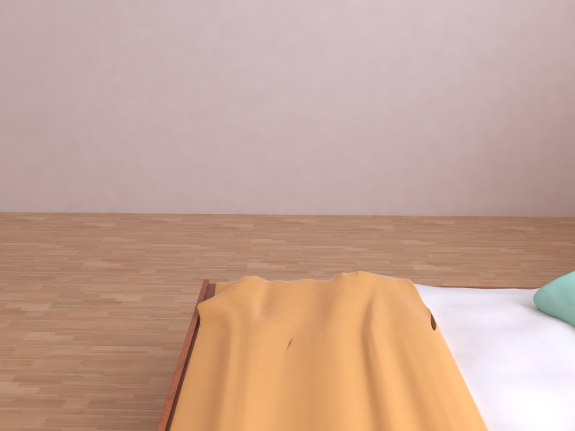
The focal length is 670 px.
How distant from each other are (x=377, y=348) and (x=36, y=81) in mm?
2930

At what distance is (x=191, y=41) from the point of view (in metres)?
3.82

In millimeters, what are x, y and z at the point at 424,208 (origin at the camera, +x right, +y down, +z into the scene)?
(837, -44, 4115)

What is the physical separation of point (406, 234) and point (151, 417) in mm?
2085

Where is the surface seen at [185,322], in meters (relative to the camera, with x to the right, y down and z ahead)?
(-0.41, 0.43, 2.71)

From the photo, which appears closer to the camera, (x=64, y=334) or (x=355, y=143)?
(x=64, y=334)

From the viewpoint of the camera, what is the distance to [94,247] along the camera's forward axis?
139 inches

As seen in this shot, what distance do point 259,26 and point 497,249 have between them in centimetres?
180

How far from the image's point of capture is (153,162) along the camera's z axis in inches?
159

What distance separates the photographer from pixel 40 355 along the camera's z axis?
8.00 feet

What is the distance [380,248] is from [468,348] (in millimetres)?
1673

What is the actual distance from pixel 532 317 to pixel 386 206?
2.09 metres

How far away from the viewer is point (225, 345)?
1858 mm

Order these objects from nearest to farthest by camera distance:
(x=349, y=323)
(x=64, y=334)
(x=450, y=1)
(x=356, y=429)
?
(x=356, y=429), (x=349, y=323), (x=64, y=334), (x=450, y=1)

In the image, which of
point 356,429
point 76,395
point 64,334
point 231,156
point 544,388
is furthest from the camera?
point 231,156

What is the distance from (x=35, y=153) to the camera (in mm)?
4021

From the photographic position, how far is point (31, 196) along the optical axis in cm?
410

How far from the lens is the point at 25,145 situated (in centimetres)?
401

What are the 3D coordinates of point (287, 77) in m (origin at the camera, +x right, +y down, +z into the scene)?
(0.00, -0.80, 3.88)

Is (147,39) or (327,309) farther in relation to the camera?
(147,39)

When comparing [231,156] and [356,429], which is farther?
[231,156]

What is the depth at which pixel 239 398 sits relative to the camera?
62.7 inches

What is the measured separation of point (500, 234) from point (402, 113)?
89cm
